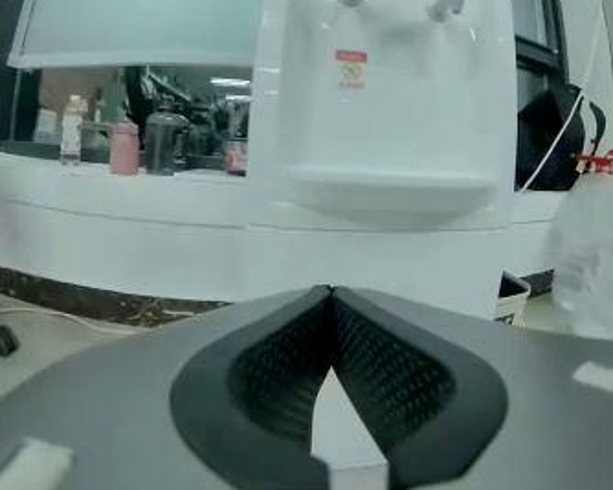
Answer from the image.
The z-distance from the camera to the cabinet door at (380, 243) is 274 millimetres.
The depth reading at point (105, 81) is 821 millimetres.
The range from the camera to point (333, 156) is 271 millimetres.
